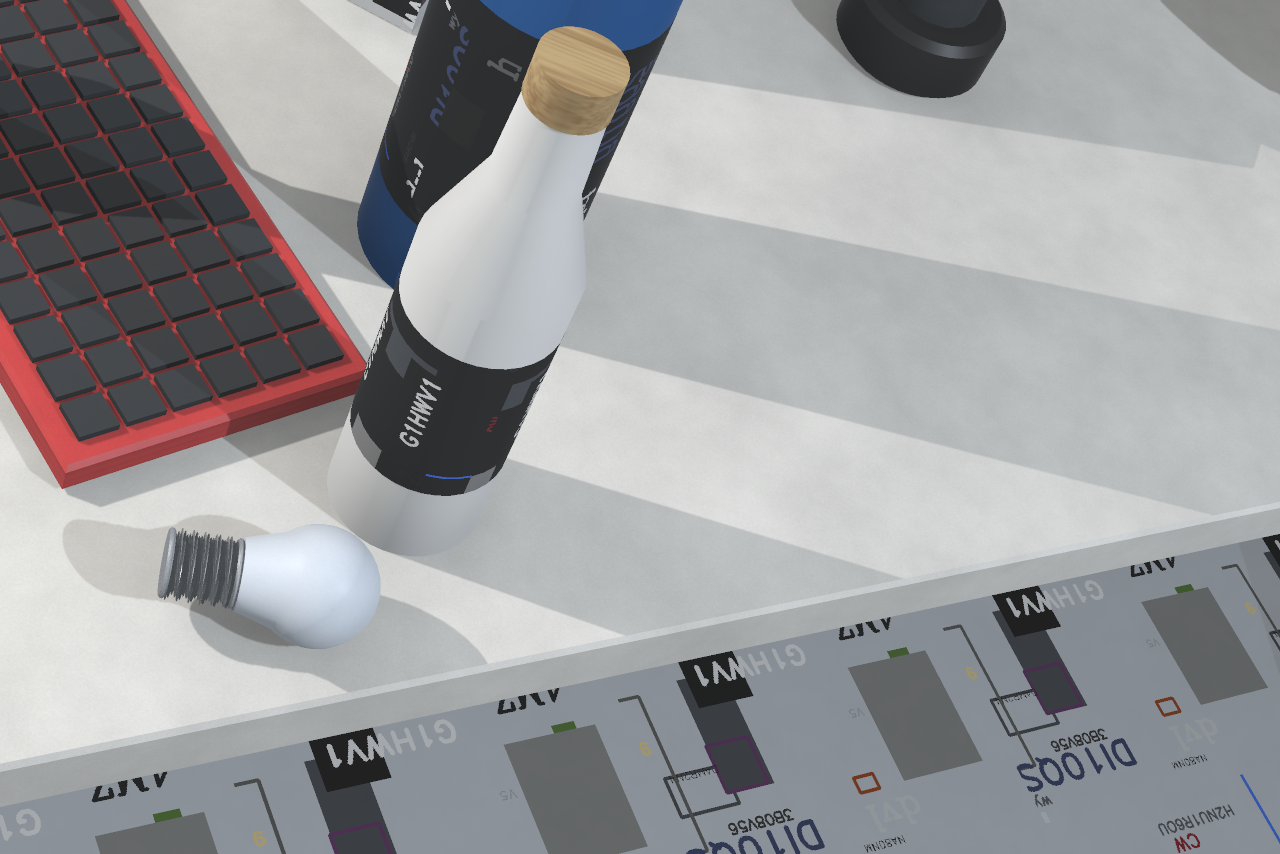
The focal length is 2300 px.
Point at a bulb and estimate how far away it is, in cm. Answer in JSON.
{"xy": [280, 580], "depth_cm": 79.1}
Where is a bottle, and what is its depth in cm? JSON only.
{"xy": [478, 312], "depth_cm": 75.3}
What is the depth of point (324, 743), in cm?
182.1
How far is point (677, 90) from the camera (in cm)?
106.4
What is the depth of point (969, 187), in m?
1.09
